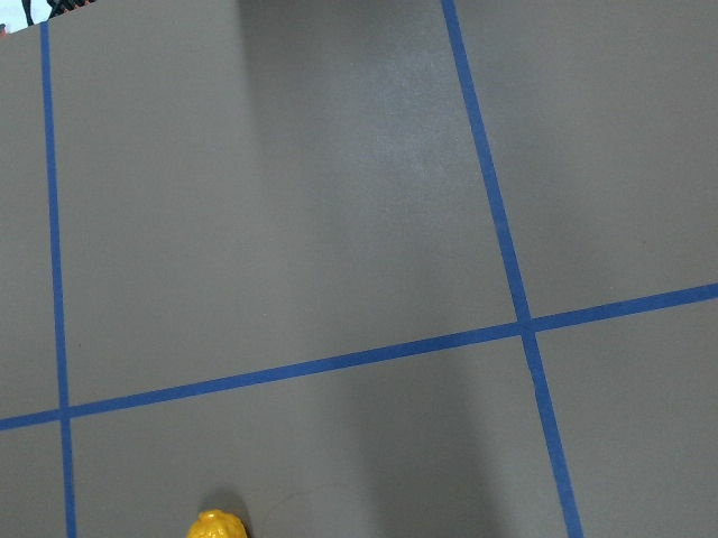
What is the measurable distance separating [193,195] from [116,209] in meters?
0.080

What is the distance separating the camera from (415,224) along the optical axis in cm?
41.2

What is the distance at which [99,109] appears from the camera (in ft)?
1.640

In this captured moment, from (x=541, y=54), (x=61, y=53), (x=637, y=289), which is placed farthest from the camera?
(x=61, y=53)

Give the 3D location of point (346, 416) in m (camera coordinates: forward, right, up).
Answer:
(0.402, -0.010, -0.116)

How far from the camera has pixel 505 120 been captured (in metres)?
0.408

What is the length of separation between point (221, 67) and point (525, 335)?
354 mm

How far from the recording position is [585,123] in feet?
1.291

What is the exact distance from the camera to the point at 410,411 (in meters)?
0.391

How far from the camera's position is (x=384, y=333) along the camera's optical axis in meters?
0.404

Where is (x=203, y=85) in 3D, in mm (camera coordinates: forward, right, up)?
(477, -143, 167)

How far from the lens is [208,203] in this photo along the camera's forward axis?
45.7cm

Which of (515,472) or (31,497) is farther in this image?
(31,497)

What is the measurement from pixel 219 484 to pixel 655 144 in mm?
426

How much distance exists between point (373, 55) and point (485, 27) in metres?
0.094

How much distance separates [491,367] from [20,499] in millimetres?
426

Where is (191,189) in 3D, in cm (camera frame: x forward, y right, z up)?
(46.3, -15.0, 6.9)

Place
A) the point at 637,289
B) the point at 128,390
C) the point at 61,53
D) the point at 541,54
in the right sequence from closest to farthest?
the point at 637,289 → the point at 541,54 → the point at 128,390 → the point at 61,53

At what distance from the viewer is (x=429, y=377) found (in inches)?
15.42

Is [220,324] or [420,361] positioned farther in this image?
[220,324]

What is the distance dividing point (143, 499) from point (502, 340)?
0.321 meters

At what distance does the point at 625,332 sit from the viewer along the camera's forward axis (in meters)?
0.366

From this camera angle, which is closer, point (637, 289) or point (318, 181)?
point (637, 289)
